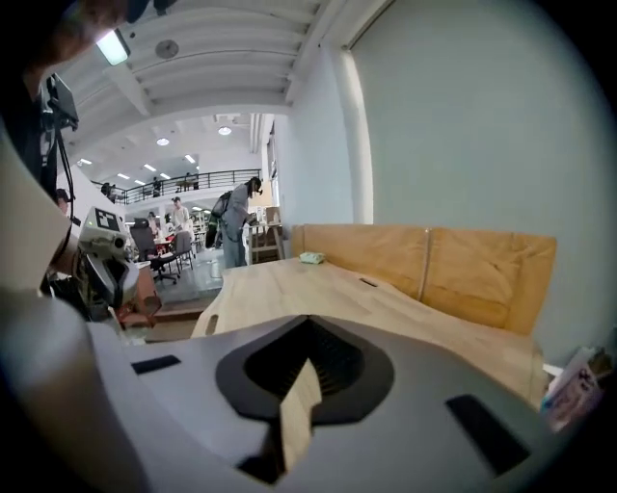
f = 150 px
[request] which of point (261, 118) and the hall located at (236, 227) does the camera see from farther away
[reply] Looks like point (261, 118).
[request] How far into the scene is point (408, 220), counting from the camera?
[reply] Estimated at 0.645 meters.
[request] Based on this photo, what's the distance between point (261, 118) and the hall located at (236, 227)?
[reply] About 4.948 meters.
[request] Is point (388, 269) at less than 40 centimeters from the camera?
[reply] no
